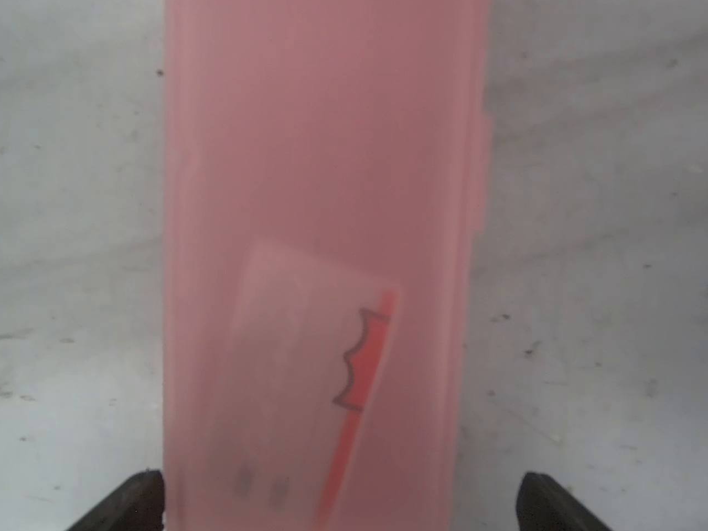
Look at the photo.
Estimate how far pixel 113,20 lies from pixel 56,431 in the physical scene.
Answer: Somewhere around 4.4 in.
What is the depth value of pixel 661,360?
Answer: It's 4.2 in away.
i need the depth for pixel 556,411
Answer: Pixel 556,411 sits about 4.3 in away.
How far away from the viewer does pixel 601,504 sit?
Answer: It's 4.3 in away.
